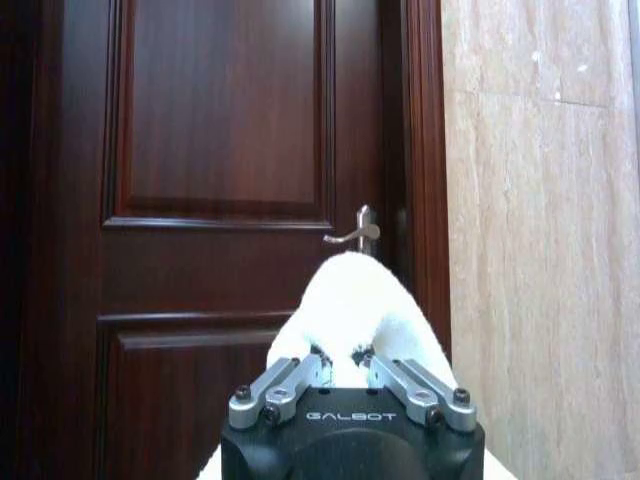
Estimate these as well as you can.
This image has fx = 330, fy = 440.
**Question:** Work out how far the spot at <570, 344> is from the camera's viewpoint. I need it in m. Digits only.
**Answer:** 0.673

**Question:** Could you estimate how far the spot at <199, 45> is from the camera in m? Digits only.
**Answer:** 0.683

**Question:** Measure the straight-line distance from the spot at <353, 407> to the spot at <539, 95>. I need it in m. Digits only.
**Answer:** 0.787

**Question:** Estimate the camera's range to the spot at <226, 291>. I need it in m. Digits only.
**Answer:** 0.659

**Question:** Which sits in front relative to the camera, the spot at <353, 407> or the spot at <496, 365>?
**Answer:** spot at <353, 407>

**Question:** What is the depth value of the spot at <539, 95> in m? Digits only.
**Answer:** 0.705

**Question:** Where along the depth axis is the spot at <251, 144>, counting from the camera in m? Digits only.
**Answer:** 0.689

